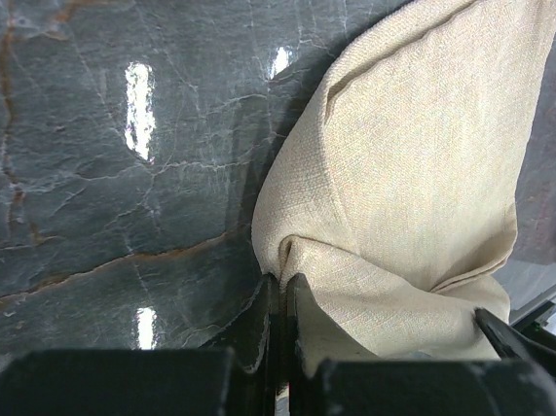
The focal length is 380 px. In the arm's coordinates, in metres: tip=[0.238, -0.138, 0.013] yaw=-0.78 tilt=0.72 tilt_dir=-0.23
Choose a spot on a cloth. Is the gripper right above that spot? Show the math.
Cloth: pixel (386, 201)
Where the gripper would land: (274, 273)
Error right in the picture ≈ 0.063 m
Error up in the picture ≈ 0.015 m
Picture right, in the arm's axes = (cos(yaw), sin(yaw)) = (cos(-0.78), sin(-0.78)) = (0.711, -0.703)
Picture up, in the arm's axes = (-sin(yaw), cos(yaw)) = (0.703, 0.711)
Move = error right * picture right + error up * picture up = 0.063 * (0.711, -0.703) + 0.015 * (0.703, 0.711) = (0.055, -0.034) m
Target = tip + move = (0.238, -0.138) + (0.055, -0.034) = (0.293, -0.172) m
Length of the move = sqrt(0.055^2 + (-0.034)^2) = 0.065 m
Lined up (within 0.02 m)? 0.065 >= 0.02, so no
